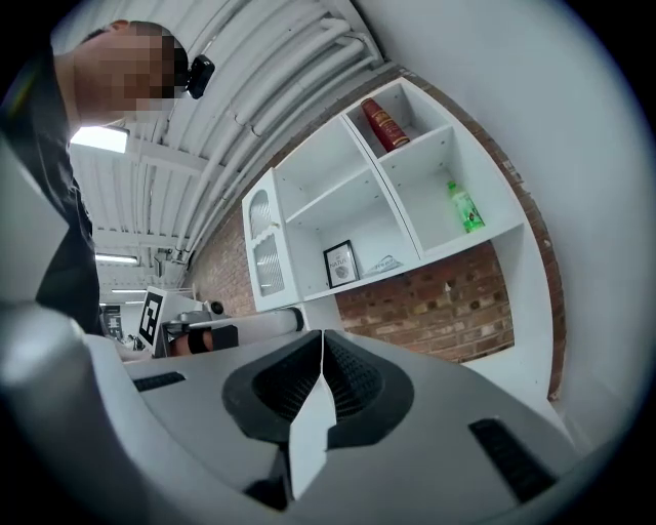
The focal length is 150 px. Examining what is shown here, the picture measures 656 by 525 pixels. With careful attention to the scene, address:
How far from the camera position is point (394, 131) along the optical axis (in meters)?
0.368

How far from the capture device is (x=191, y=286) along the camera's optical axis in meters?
2.848

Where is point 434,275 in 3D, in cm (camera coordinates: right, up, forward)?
(45.4, -7.3, 56.9)

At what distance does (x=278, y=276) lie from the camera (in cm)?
61.9

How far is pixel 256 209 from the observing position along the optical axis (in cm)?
73.8

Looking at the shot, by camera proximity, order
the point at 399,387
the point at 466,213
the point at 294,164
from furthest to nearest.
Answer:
the point at 294,164, the point at 466,213, the point at 399,387

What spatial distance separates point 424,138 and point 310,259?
60.9 cm

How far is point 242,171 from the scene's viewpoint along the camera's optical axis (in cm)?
124.9

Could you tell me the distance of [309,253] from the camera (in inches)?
27.30

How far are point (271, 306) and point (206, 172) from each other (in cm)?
138.1

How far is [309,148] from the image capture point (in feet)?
2.051

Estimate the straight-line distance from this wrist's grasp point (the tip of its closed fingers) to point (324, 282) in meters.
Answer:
0.605

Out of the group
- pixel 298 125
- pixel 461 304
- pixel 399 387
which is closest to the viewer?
pixel 399 387

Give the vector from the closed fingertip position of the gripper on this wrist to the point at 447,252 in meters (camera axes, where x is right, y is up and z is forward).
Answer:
(0.306, 0.066, 0.216)

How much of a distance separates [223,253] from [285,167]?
59.40 inches

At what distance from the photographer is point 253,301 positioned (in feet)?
4.208

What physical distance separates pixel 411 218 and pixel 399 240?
9.9 centimetres

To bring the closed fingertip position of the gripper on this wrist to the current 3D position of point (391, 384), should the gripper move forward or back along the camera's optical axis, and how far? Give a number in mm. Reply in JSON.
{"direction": "back", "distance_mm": 55}

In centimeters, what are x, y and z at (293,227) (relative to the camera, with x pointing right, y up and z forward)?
(-14.0, 13.4, 65.7)

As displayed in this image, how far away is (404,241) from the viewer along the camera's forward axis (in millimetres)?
579

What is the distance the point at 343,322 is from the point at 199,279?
2927 millimetres

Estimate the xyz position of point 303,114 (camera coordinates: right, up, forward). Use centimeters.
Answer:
(-19.3, 126.9, 106.5)

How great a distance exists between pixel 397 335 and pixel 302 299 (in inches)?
18.50

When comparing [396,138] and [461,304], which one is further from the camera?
[461,304]

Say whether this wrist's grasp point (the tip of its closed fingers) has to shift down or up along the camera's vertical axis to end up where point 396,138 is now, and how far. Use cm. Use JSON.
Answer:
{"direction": "up", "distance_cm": 40.4}

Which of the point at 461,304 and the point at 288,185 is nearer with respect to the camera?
the point at 461,304
